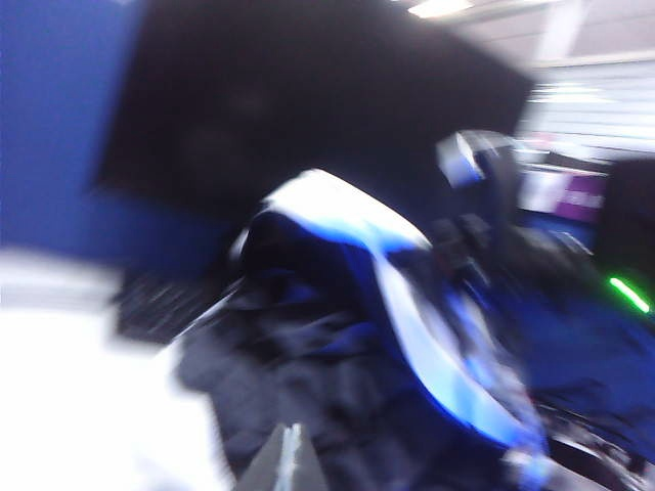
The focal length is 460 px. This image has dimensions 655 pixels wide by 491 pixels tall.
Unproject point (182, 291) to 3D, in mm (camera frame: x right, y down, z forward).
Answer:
(-206, 59, 624)

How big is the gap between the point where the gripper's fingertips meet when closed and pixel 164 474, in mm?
271

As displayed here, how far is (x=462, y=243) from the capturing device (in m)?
0.345

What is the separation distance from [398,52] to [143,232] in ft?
1.469

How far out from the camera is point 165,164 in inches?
22.21

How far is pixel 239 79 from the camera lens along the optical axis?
22.24 inches

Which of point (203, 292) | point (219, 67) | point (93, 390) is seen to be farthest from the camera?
point (203, 292)

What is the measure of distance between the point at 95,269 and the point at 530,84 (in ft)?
2.385

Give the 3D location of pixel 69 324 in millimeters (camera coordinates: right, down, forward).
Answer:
(-291, 85, 510)

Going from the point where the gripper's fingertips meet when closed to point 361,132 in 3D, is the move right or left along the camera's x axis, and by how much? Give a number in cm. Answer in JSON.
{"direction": "right", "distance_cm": 4.5}

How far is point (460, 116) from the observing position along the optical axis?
0.711 meters

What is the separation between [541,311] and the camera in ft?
1.039

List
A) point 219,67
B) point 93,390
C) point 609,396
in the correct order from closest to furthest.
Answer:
point 93,390, point 219,67, point 609,396

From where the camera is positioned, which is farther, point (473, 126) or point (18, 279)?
point (473, 126)

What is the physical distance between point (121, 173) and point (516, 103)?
592mm

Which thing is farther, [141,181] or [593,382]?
[593,382]

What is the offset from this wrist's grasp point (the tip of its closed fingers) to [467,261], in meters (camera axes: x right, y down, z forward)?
(0.106, -0.027, 0.247)

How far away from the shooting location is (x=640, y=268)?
0.881 feet

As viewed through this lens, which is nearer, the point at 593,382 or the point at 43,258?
the point at 43,258

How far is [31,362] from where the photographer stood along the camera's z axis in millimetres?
421

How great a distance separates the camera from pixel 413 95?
66.6 centimetres

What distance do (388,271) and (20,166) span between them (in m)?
0.518

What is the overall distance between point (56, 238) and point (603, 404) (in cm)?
88.6

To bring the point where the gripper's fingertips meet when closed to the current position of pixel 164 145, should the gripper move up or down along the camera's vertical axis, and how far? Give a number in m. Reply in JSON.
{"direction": "up", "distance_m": 0.158}

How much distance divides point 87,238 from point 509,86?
2.200 feet

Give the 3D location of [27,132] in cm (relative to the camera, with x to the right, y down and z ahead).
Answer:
(-39.1, -14.5, 59.0)

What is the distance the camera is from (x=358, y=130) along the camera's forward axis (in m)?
0.650
